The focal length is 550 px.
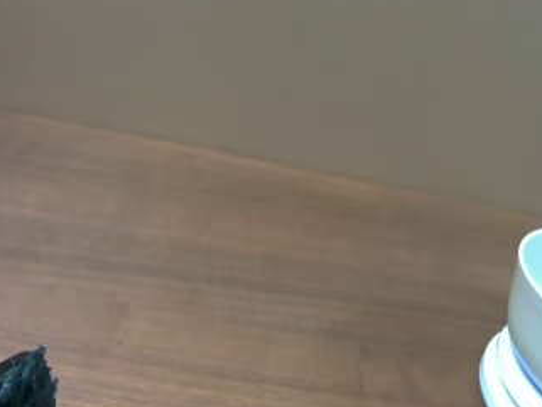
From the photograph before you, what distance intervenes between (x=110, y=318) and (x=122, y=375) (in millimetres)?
51

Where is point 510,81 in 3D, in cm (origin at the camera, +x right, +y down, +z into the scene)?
(26.4, -13.4, 57.8)

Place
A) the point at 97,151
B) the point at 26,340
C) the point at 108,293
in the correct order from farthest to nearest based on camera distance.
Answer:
the point at 97,151
the point at 108,293
the point at 26,340

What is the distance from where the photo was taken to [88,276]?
0.402 m

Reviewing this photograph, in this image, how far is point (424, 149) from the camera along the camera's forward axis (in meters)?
0.621

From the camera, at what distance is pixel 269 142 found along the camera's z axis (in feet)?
2.056

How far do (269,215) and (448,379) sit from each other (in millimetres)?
227

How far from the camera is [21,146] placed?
21.72 inches

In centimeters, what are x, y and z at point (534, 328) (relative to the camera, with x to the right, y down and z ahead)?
(15.2, 7.2, 30.4)

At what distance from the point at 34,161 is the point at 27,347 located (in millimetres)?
247

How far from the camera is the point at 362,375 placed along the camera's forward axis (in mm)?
363

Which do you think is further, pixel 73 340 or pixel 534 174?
pixel 534 174

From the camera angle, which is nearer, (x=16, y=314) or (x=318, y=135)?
(x=16, y=314)

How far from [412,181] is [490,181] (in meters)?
0.094

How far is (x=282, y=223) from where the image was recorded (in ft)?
1.703

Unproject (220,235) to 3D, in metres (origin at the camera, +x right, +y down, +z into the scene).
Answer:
(-0.043, 0.027, 0.481)

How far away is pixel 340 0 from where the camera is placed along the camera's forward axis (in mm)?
550

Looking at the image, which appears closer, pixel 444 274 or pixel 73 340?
pixel 73 340

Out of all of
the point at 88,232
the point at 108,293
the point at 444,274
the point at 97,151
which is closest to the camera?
the point at 108,293

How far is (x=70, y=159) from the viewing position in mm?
546

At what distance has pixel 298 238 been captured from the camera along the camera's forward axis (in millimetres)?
500

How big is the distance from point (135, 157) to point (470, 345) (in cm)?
37.0

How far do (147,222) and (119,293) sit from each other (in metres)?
0.097
